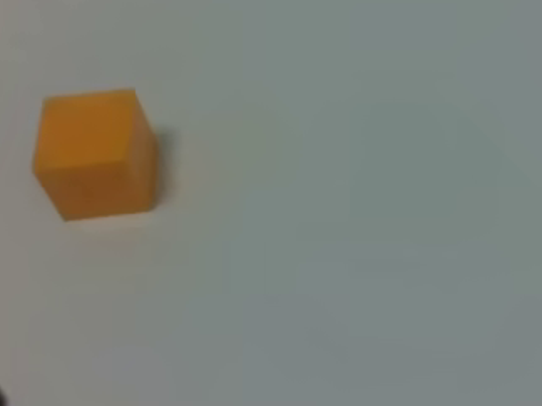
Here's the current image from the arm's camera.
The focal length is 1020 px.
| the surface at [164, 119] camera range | 47 cm |
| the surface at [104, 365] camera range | 39 cm |
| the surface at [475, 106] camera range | 45 cm |
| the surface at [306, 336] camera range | 39 cm |
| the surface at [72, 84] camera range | 49 cm |
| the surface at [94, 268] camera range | 42 cm |
